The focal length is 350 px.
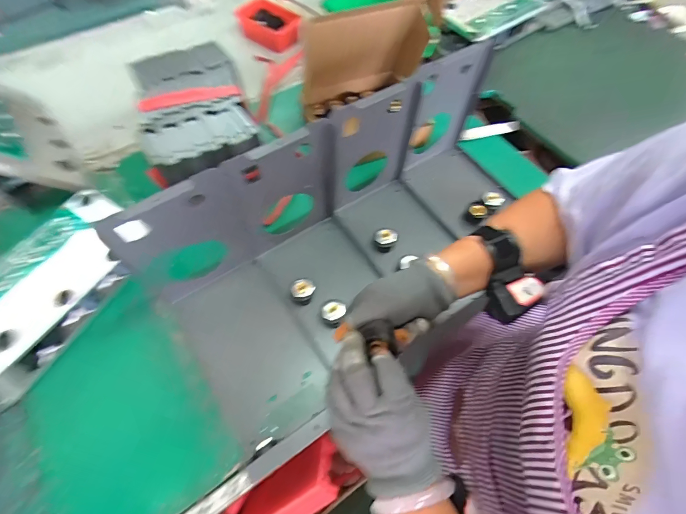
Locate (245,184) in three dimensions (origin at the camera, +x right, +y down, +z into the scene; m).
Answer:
(-0.122, -0.090, 0.443)

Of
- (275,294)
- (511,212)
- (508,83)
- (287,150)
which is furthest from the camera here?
(508,83)

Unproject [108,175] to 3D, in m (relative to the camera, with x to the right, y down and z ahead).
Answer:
(-0.441, -0.154, 0.667)

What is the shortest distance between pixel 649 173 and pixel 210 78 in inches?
22.91

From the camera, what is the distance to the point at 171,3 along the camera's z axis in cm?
88.8

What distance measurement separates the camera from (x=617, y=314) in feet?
0.793

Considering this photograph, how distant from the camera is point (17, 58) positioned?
29.51 inches

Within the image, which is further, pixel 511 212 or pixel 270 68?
pixel 270 68

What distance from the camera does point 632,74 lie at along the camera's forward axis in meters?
1.075

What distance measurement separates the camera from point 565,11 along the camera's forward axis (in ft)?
3.324

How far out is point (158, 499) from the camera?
1.435 feet

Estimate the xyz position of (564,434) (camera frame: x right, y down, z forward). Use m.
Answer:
(0.154, 0.123, 0.246)

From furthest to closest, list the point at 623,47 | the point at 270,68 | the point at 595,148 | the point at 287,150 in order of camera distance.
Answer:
the point at 595,148 > the point at 623,47 > the point at 270,68 > the point at 287,150

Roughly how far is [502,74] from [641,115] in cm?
57.4

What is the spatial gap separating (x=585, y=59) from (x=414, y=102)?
83.2cm

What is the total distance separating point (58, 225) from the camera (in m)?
0.532

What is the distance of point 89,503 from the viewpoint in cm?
42.9

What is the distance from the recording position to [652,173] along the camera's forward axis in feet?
0.775

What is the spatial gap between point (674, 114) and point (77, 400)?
1.701m

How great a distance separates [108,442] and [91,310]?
19.2 centimetres

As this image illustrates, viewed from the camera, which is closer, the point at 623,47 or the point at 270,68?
the point at 270,68

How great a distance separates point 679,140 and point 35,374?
736 millimetres
